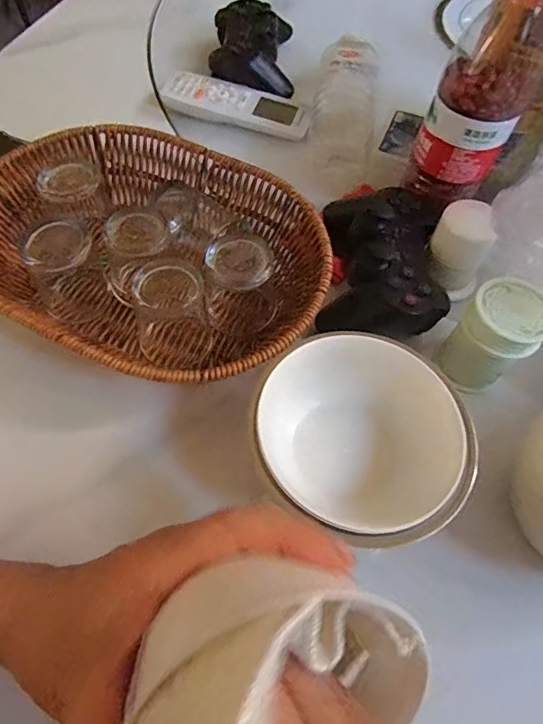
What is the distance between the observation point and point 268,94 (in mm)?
515

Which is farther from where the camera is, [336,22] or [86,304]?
[336,22]

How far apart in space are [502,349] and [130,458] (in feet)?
0.825

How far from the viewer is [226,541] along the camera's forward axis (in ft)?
0.588

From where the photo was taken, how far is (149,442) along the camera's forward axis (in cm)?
32.3

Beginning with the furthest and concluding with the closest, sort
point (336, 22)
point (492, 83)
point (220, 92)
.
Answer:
point (336, 22) > point (220, 92) > point (492, 83)

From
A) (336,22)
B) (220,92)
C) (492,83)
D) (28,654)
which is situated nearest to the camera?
(28,654)

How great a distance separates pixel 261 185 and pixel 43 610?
32.2 cm

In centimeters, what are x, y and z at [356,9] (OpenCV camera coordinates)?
(11.5, -48.8, 66.9)

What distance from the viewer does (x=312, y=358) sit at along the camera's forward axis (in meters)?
0.295

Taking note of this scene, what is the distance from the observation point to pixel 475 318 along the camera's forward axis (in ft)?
1.047

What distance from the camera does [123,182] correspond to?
1.358 ft

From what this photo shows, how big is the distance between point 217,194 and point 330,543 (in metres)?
0.311

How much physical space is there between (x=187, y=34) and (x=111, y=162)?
32.6cm

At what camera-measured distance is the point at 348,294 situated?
0.371 meters

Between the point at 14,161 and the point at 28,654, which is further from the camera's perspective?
the point at 14,161

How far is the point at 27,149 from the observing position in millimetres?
368

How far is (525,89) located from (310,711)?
384 mm

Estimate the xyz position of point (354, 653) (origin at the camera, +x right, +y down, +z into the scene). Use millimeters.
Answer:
(31, 113, 189)

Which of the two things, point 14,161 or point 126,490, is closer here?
point 126,490

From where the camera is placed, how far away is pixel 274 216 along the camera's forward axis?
1.246 feet

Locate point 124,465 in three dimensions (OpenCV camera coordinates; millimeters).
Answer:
(-99, 69, 312)

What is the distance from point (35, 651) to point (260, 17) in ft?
2.025
